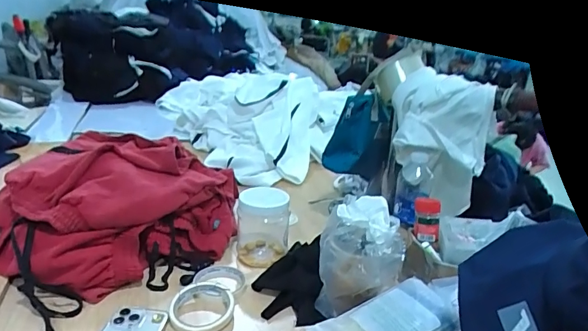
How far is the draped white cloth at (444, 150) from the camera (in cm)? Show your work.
Edges: (444, 74), (444, 215)
Real size: about 27.1 cm
Apparent size = 215 - 74 = 141 px
Focal length: about 420 px
Depth = focal length * real size / apparent size = 420 * 27.1 / 141 = 80.7 cm
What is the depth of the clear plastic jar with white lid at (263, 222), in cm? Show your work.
Edges: (263, 186), (263, 268)
Real size: about 15.3 cm
Apparent size = 268 - 186 = 82 px
Depth = focal length * real size / apparent size = 420 * 15.3 / 82 = 78.4 cm
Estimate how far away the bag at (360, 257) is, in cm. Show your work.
Edges: (348, 196), (348, 310)
Real size: about 16.0 cm
Apparent size = 310 - 196 = 114 px
Depth = focal length * real size / apparent size = 420 * 16.0 / 114 = 58.9 cm
